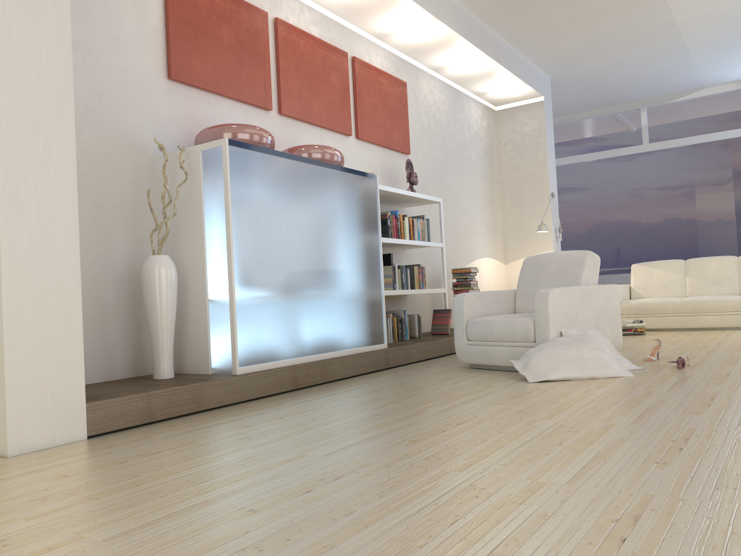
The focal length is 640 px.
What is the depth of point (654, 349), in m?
4.742
